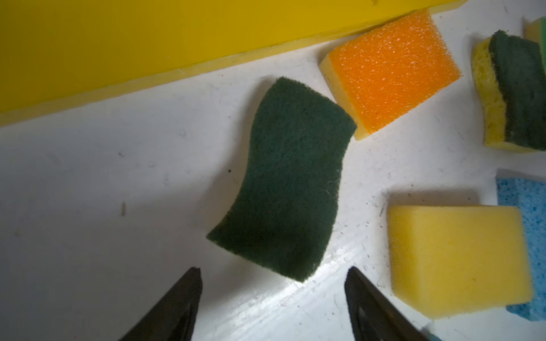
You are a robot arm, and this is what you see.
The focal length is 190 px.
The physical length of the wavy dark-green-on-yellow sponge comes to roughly 113 mm.
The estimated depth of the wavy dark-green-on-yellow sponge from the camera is 122 mm.
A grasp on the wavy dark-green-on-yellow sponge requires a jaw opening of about 65 mm.
